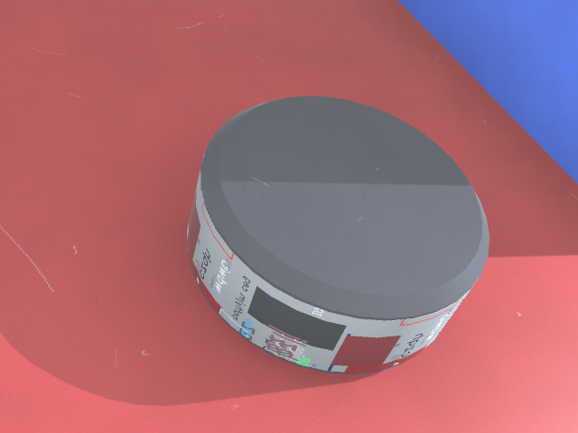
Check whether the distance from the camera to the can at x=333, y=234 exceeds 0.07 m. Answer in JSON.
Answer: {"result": true}
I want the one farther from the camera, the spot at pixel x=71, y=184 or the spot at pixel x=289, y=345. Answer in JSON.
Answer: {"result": "spot at pixel x=71, y=184"}
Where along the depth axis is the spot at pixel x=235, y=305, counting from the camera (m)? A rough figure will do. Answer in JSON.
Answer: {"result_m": 0.19}
